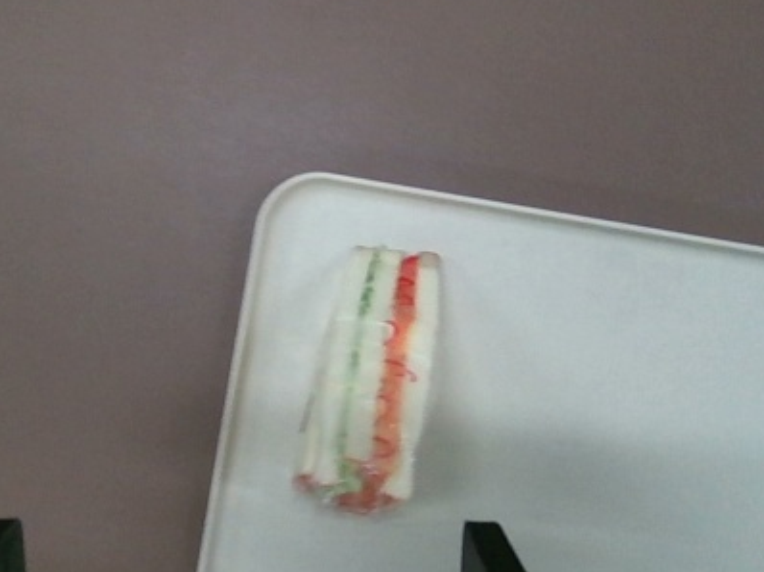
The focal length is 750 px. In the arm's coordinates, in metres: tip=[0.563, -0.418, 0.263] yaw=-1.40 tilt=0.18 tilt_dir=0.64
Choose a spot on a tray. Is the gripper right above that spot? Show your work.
Tray: pixel (684, 400)
Where the gripper would land: (314, 389)
Gap right in the picture ≈ 0.199 m
Gap up in the picture ≈ -0.012 m
Picture right, in the arm's axes = (cos(yaw), sin(yaw)) = (cos(-1.40), sin(-1.40)) = (0.170, -0.985)
Picture up, in the arm's axes = (-sin(yaw), cos(yaw)) = (0.985, 0.170)
Move = gap right × picture right + gap up × picture up = 0.199 × (0.170, -0.985) + (-0.012) × (0.985, 0.170) = (0.022, -0.198) m
New position = tip + move = (0.563, -0.418) + (0.022, -0.198) = (0.585, -0.616) m
Distance to move = √(0.022² + (-0.198)²) = 0.199 m
Lined up (within 0.02 m)? 0.199 ≥ 0.02, so no
